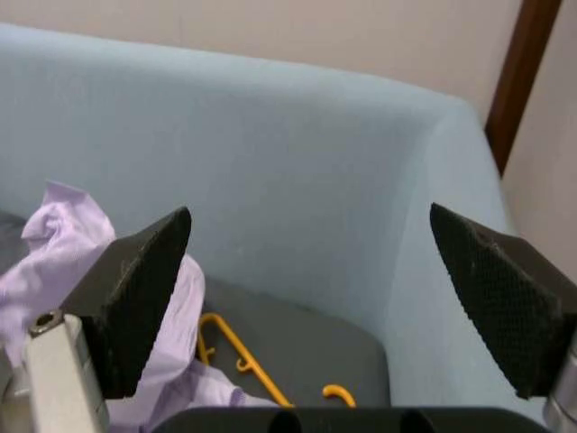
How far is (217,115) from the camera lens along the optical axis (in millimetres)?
615

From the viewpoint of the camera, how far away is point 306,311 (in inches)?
25.72

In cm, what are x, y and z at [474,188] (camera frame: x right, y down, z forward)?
(27.0, -3.3, 41.4)

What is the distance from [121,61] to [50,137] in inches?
10.87

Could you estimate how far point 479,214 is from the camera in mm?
384

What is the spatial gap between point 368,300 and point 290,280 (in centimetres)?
17.6

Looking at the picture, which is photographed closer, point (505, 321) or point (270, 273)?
point (505, 321)

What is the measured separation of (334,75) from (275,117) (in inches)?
5.27

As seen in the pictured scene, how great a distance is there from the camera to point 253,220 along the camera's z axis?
659mm

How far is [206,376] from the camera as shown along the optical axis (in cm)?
42.3

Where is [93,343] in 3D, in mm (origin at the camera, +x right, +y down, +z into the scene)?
(-47, 23, 71)

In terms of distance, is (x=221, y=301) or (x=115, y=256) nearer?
(x=115, y=256)

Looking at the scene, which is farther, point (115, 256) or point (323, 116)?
point (323, 116)

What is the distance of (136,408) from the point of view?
36.0 cm

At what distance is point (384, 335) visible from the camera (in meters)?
0.605

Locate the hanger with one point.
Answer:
(240, 350)

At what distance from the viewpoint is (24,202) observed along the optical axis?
2.743 ft

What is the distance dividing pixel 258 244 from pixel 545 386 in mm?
612
